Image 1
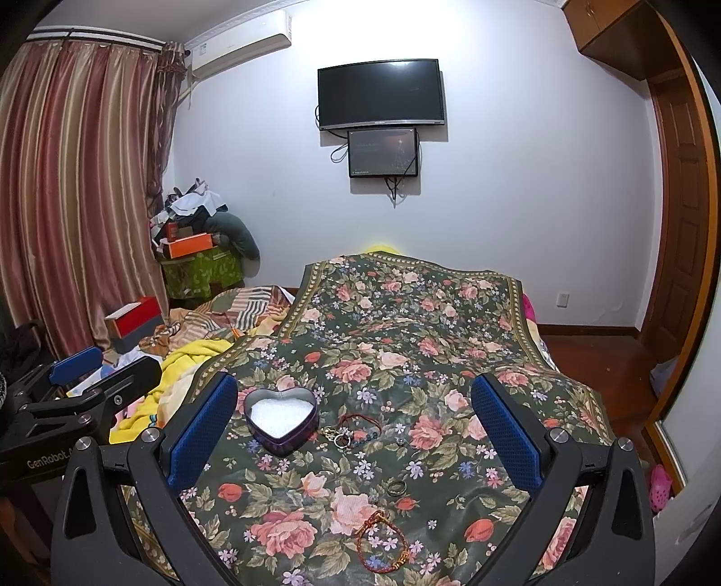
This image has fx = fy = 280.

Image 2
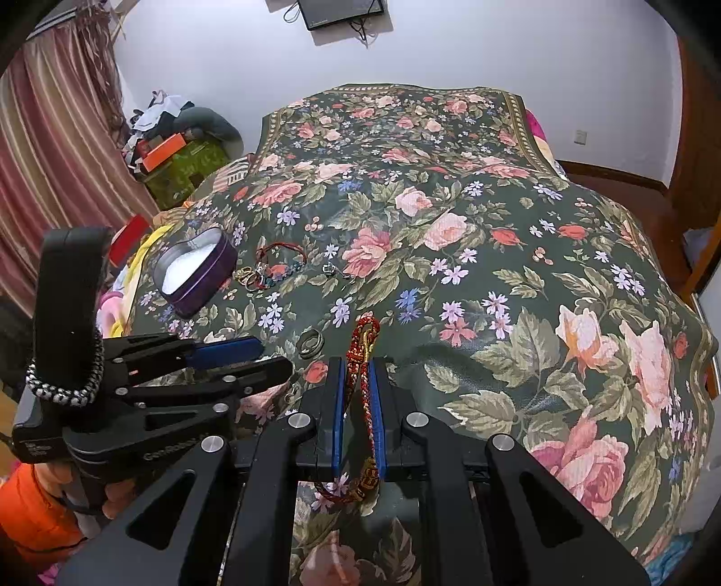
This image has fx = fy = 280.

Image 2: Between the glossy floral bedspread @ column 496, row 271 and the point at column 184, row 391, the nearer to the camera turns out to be the point at column 184, row 391.
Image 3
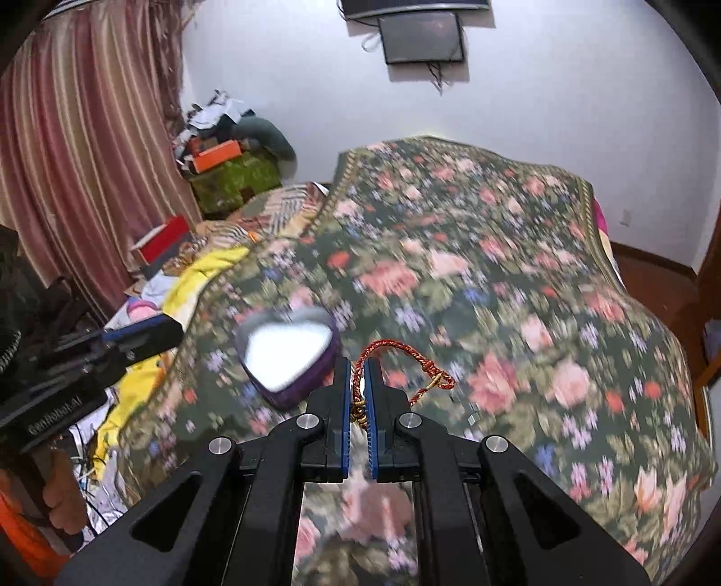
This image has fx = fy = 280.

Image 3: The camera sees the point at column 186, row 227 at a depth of 3.6 ft.
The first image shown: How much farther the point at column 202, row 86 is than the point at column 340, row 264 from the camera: 1.9 ft.
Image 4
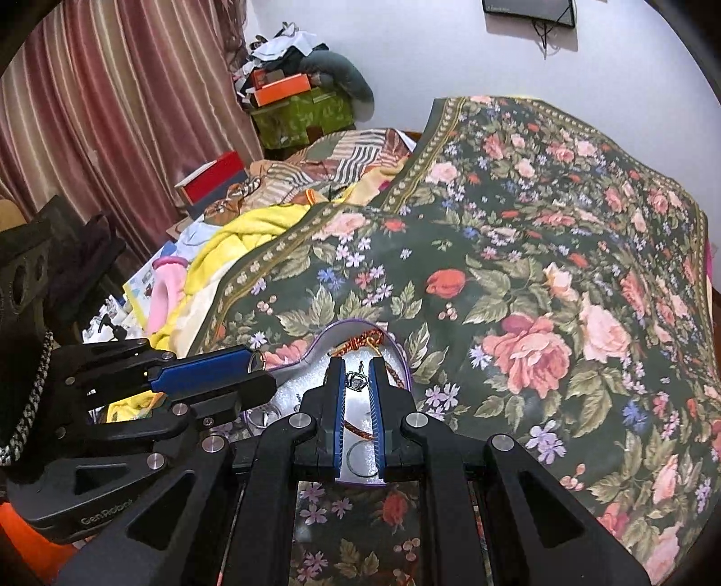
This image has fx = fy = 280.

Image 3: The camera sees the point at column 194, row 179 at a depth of 4.7 ft.
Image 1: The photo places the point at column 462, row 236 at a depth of 5.0 ft.
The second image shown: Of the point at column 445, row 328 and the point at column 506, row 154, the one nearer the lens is the point at column 445, row 328.
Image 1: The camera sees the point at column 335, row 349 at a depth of 1.6 ft.
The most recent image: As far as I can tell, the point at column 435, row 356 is 0.6 ft from the camera.
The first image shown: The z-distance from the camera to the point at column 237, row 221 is 5.5 ft.
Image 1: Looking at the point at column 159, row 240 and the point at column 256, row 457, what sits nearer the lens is the point at column 256, row 457.
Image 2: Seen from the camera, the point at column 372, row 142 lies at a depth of 1.5 ft.
